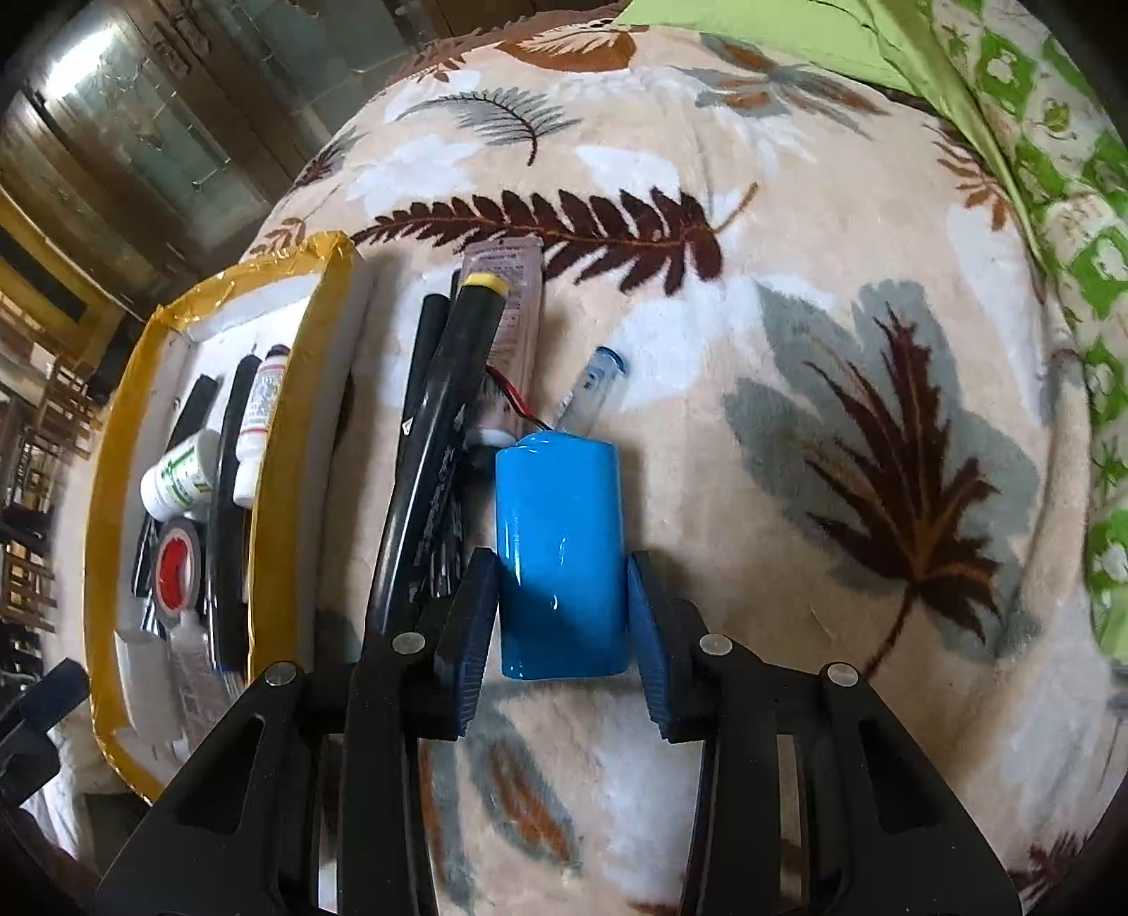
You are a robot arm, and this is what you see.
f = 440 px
- How wide does the blue battery pack at x=561, y=550 measure? Roughly is fine.
- 34mm
- Could you estimate how far the blue battery pack at x=561, y=550 is from the camera? Roughly is fine.
- 111mm
- How far into the scene is the tray at x=283, y=452, counting from the camera? Roughly is fine.
- 134mm
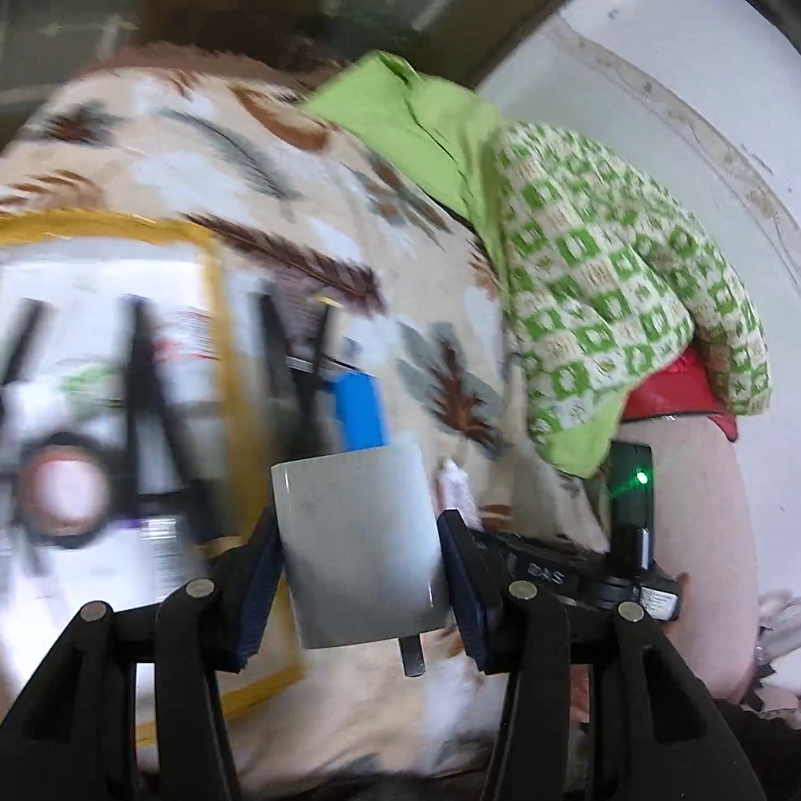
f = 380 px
- Could you estimate how far the tape roll at x=58, y=487 is from the camera? Roughly is fine.
- 149mm
- How far into the scene is the blue block at x=360, y=407, counting from the camera? Roughly is fine.
- 263mm
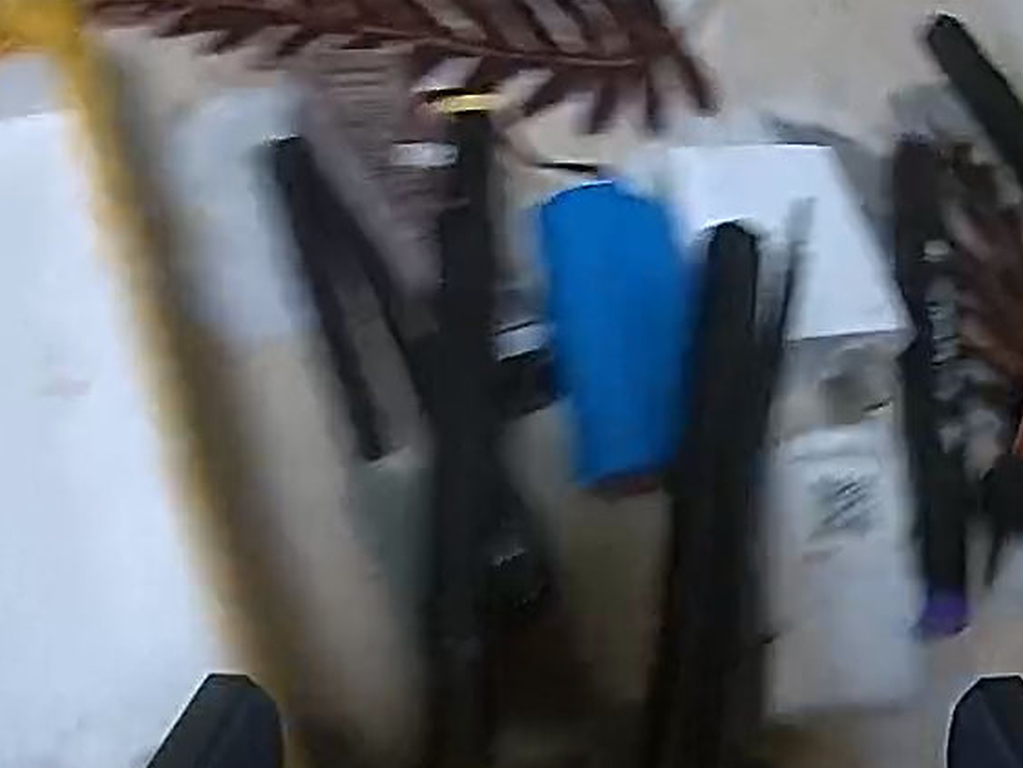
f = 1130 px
- Could you estimate how far the blue cylinder at x=612, y=341 is from the camera? Roughly is fine.
- 233mm
